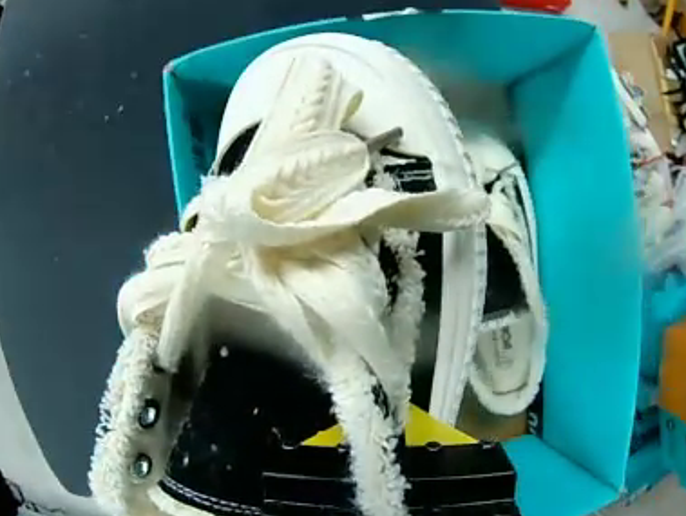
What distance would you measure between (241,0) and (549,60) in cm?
30.8

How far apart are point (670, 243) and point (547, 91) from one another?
1.206 meters

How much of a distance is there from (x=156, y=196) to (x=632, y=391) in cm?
45.8

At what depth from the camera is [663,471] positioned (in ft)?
3.258

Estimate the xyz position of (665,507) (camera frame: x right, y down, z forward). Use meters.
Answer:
(1.314, 1.063, 0.904)

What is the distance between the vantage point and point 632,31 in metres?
1.062

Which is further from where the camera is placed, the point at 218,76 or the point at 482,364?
the point at 482,364

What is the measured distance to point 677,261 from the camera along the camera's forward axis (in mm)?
997

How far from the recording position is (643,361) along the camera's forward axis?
3.492 feet

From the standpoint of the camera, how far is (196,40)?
0.332m

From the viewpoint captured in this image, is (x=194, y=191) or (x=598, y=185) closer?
(x=194, y=191)

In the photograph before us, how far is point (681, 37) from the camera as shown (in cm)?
98.0

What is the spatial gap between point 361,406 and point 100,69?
1.463 feet

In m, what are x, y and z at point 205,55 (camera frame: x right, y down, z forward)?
(-0.082, -0.115, 0.188)

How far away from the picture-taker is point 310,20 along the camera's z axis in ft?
1.096

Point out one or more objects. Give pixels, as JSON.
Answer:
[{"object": "shoe", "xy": [321, 203]}]

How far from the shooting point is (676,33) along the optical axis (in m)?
1.002

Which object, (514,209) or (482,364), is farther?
(482,364)
